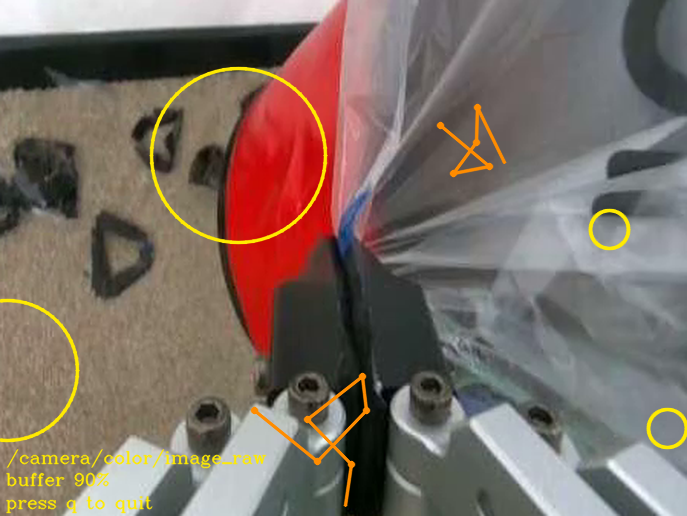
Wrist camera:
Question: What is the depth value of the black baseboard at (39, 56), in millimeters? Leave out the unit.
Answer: 459

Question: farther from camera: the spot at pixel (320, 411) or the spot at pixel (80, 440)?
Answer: spot at pixel (80, 440)

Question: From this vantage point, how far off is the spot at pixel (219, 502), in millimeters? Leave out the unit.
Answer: 66

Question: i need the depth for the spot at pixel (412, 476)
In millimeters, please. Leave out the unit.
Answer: 91

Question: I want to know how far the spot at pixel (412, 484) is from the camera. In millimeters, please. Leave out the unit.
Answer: 92

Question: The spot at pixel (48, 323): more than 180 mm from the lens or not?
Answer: yes

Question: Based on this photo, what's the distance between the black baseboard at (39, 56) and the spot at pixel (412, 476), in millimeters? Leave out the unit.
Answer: 513

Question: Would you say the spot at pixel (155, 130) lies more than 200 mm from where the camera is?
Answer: yes

